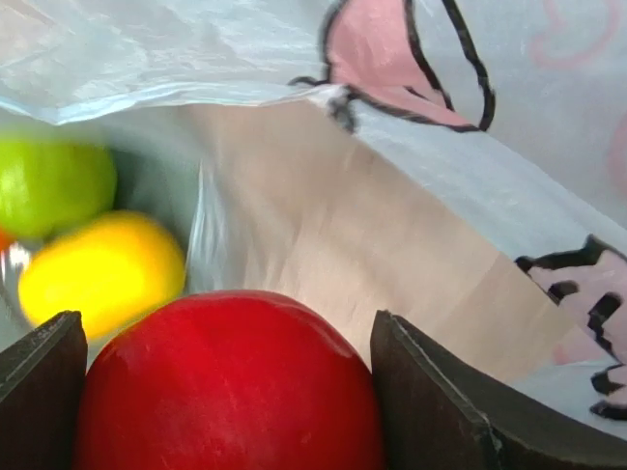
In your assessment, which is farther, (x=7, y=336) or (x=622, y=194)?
(x=7, y=336)

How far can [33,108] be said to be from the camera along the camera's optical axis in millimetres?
162

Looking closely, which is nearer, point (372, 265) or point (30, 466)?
point (30, 466)

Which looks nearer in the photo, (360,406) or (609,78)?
(360,406)

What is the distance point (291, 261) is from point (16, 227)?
0.152m

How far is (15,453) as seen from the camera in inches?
3.60

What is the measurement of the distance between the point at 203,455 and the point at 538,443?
5.5cm

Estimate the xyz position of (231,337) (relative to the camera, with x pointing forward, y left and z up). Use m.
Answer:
(0.121, 0.016, -0.020)

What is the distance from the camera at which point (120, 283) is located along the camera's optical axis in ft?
1.066

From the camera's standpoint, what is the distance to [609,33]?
0.948 ft

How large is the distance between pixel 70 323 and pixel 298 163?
226 mm

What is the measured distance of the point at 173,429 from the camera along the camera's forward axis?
10.7 cm

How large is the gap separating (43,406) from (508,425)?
0.077 m

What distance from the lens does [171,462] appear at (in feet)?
0.343

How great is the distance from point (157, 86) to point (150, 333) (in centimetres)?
6.6

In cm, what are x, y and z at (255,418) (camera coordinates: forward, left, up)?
(10.9, 1.0, -3.3)

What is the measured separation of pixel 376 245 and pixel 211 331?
21.3 cm

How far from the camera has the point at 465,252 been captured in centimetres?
31.2

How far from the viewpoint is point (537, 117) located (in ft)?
0.984

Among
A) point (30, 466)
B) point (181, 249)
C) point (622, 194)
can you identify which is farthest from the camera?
point (181, 249)

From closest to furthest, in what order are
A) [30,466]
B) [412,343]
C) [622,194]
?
[30,466] < [412,343] < [622,194]

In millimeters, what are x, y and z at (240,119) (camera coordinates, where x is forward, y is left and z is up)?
(357, 43, 66)

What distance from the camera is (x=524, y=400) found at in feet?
0.312
